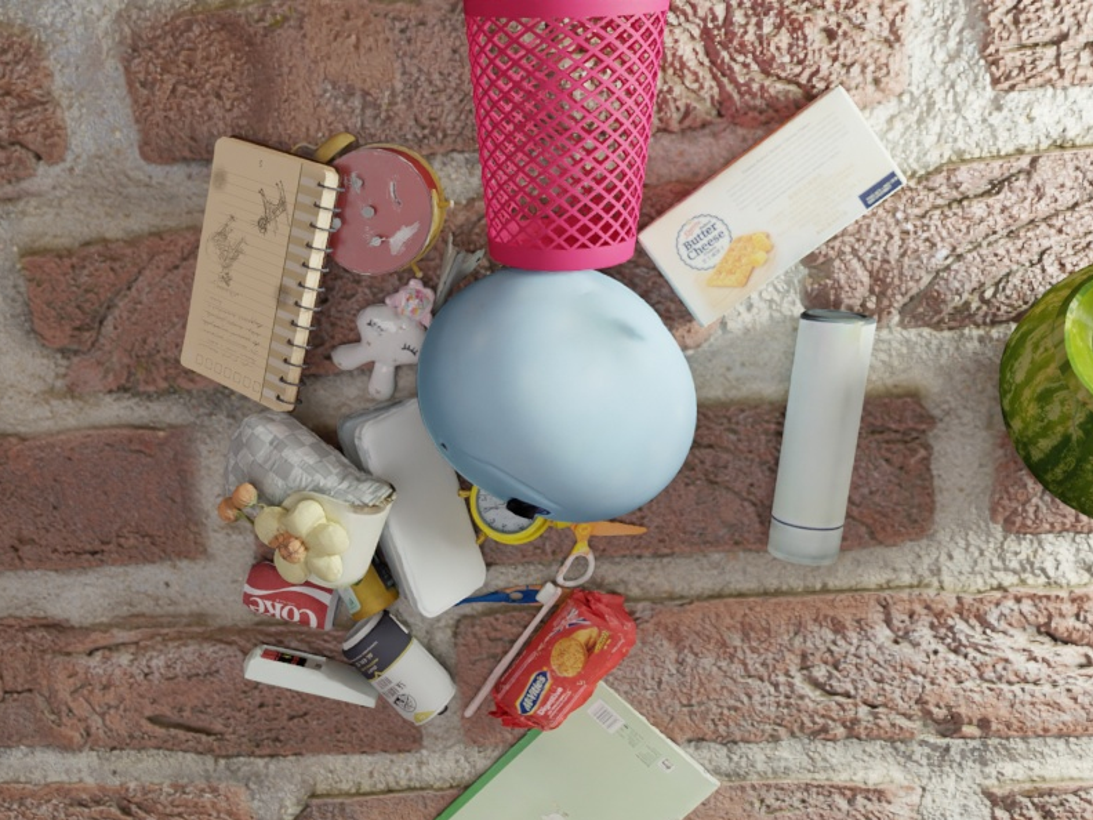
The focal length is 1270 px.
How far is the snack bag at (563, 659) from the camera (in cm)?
125.7
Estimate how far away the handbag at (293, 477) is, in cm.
116.6
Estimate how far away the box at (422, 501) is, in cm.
125.7
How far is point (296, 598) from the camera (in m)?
1.263
